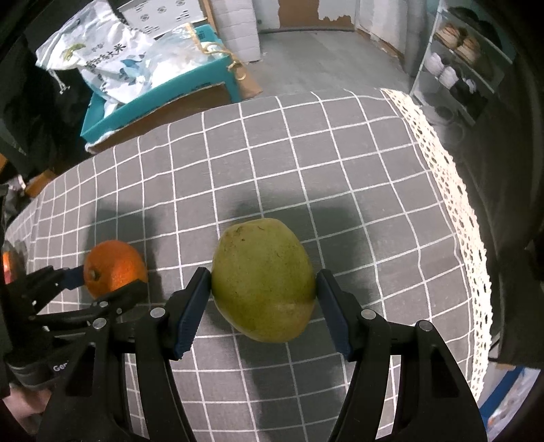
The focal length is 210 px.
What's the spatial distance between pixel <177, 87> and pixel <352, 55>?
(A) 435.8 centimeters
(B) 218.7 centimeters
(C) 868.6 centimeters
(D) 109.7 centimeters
D
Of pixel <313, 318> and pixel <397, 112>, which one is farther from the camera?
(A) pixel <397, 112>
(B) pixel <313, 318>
A
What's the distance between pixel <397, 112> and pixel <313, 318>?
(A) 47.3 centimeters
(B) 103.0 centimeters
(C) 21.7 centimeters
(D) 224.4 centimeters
C
